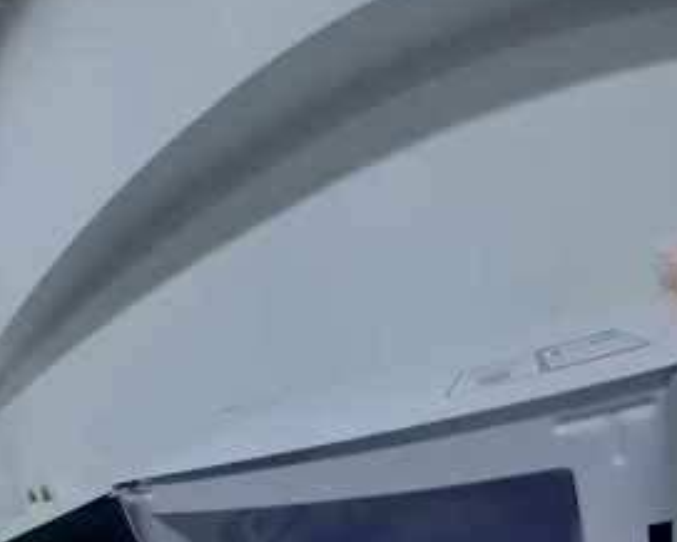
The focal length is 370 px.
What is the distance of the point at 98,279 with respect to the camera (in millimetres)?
1031

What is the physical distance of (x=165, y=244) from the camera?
907 millimetres

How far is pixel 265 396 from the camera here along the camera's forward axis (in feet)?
2.421

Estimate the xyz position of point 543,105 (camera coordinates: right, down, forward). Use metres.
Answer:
(0.305, -0.270, 0.550)

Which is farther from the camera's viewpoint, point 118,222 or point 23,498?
point 23,498

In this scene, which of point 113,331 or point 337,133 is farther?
point 113,331

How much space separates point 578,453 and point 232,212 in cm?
78.6

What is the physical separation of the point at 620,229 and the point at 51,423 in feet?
6.212

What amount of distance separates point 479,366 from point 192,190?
0.797 meters

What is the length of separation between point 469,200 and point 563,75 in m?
0.252

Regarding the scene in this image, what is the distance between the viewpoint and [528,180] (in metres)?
0.550

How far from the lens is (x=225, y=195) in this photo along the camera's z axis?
2.701ft

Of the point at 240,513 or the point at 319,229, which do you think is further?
the point at 319,229

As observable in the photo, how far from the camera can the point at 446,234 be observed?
599 mm

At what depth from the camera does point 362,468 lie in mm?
148

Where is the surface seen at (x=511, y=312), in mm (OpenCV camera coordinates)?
(260, 52, 540)

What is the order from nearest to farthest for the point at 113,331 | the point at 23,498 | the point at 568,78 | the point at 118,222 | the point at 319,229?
the point at 568,78 < the point at 319,229 < the point at 118,222 < the point at 113,331 < the point at 23,498

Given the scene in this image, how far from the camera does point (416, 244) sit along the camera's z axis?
0.621 metres

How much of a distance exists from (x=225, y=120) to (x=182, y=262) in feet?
1.150

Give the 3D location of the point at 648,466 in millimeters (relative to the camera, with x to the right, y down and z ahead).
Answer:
(114, 62, 99)

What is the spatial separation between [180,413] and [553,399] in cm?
93.8

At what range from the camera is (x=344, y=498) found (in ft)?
0.498

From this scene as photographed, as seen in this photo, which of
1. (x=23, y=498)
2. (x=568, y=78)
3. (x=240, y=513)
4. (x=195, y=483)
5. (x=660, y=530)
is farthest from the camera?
(x=23, y=498)
